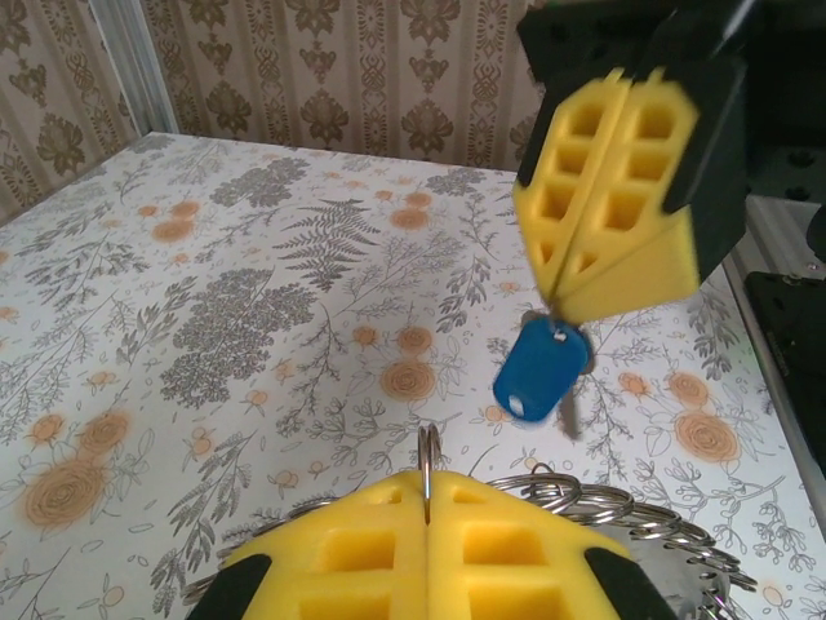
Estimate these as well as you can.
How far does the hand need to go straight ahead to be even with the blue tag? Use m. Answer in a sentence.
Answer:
Along the gripper's pointing direction, the blue tag lies ahead of the fingertips by 0.056 m.
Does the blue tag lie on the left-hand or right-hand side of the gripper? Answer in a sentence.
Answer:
The blue tag lies to the gripper's right.
